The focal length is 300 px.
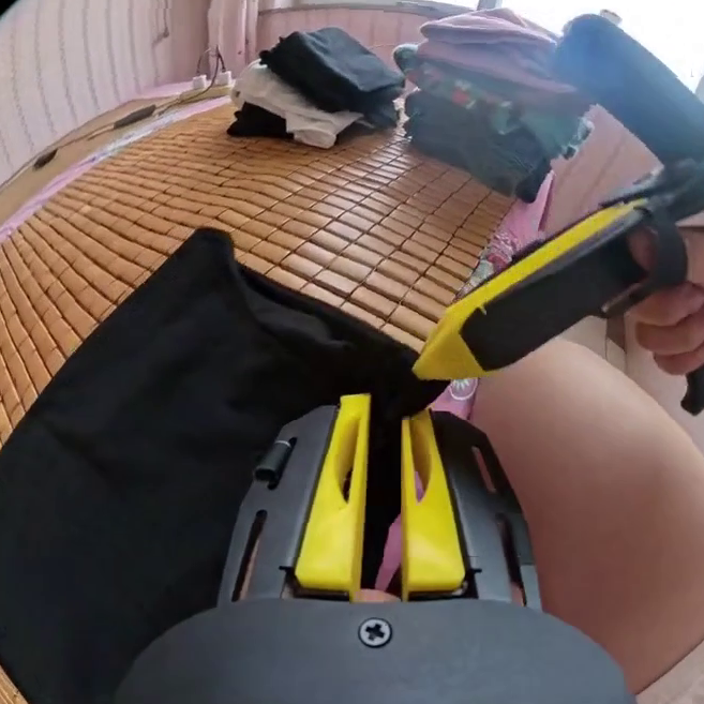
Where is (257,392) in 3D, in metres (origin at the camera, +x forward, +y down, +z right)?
(0.196, 0.026, -0.064)

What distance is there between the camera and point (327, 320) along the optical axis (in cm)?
22.4

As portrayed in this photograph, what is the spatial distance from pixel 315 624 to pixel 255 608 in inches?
0.49

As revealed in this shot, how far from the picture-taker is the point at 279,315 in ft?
0.744

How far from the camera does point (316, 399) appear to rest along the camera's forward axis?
19.5 cm

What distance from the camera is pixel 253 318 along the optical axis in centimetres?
22.8

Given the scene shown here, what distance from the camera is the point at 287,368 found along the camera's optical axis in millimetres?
204

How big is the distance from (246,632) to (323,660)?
0.015 meters

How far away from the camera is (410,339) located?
0.767 ft

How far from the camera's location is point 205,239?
0.905 ft

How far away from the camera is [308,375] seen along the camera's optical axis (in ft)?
0.662

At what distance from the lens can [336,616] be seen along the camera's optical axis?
0.041 metres

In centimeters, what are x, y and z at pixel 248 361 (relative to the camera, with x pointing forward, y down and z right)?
(20.8, 0.6, -7.4)

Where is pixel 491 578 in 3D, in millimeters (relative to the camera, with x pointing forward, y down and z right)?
(49, 49, 30)
